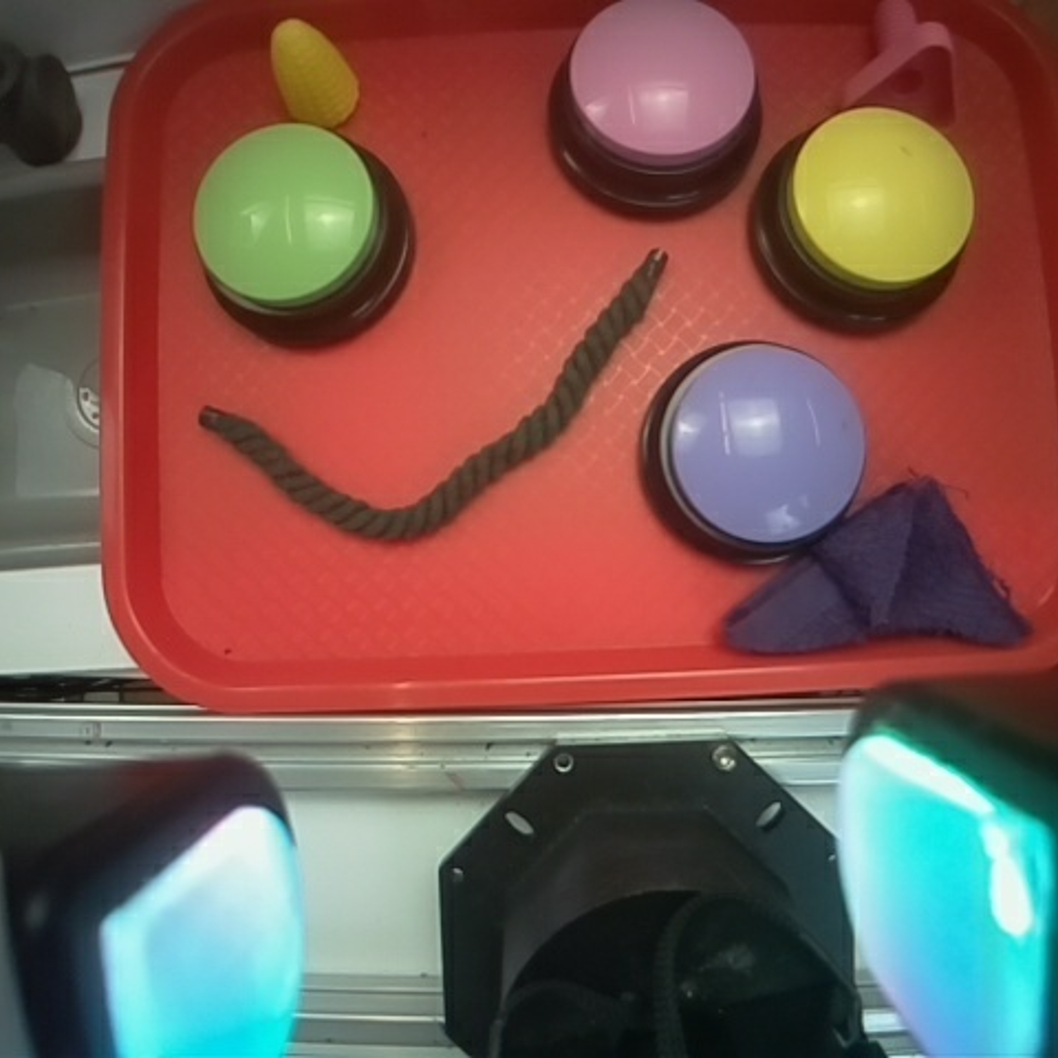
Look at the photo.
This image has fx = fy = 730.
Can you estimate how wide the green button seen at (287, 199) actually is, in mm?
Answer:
71 mm
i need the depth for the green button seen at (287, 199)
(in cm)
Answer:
26.5 cm
